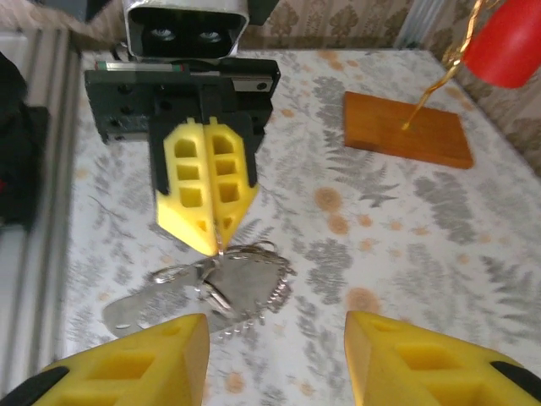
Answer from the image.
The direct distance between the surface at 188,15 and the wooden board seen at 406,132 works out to 48 centimetres.
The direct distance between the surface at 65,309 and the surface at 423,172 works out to 51 centimetres.
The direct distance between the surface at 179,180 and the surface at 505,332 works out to 42 centimetres.
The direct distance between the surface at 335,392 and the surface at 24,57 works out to 66 centimetres.
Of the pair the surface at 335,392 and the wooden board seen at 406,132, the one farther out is the wooden board seen at 406,132.
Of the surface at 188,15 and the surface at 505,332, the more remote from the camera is the surface at 505,332.
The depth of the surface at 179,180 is 16 centimetres.
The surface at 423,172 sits 52 centimetres from the camera.
